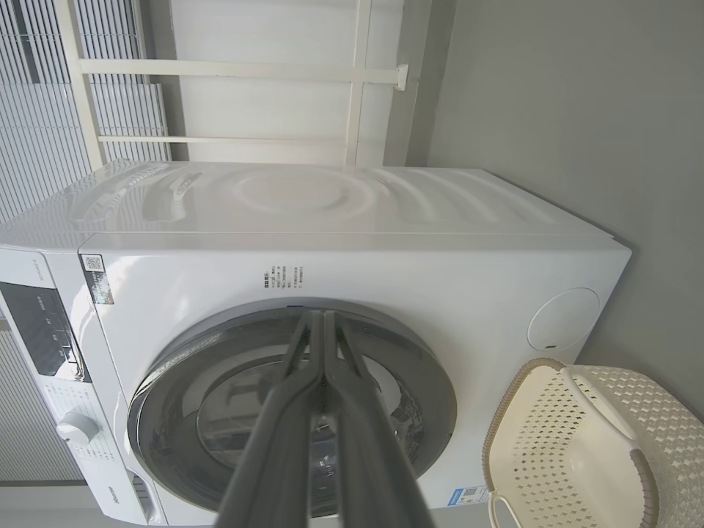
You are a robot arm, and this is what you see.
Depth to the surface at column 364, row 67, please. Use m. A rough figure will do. ~1.18 meters
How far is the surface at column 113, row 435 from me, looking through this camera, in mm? ~506 millimeters
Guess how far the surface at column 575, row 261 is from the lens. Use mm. ~495 millimeters
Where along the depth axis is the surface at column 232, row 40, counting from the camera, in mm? ~1100 millimeters
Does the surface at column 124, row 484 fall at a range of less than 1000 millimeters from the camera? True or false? true
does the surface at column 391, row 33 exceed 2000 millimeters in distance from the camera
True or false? false
